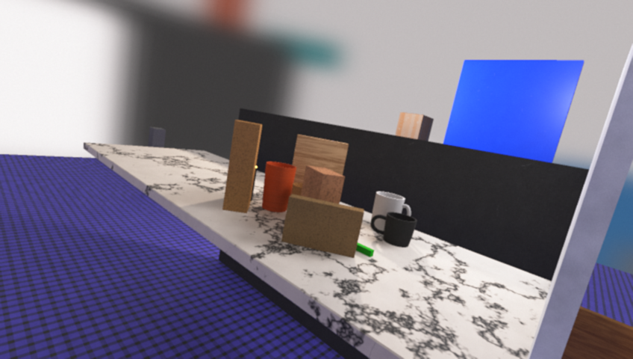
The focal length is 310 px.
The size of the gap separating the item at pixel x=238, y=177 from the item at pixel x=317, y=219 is 6.5 inches.
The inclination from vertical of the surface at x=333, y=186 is 0 degrees.
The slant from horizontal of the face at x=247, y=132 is 90 degrees.
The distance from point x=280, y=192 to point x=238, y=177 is 5.0 inches.
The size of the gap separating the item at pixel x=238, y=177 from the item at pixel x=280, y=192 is 1.1 inches.
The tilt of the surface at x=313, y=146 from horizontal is 90 degrees.
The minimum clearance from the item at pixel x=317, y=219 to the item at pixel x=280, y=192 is 7.0 inches.
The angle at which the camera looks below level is 10 degrees.
